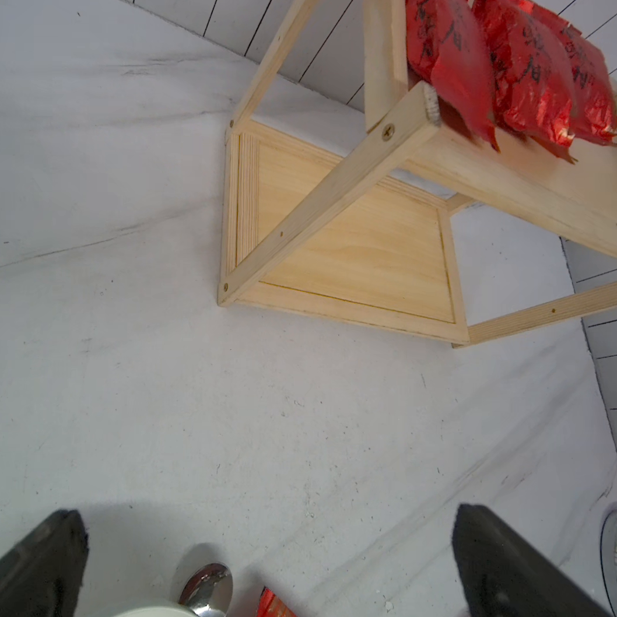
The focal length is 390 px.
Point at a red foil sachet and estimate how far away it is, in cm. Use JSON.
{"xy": [595, 122], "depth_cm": 22.4}
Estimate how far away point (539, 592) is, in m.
0.066
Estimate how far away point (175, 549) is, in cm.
27.2
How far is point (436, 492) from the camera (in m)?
0.395
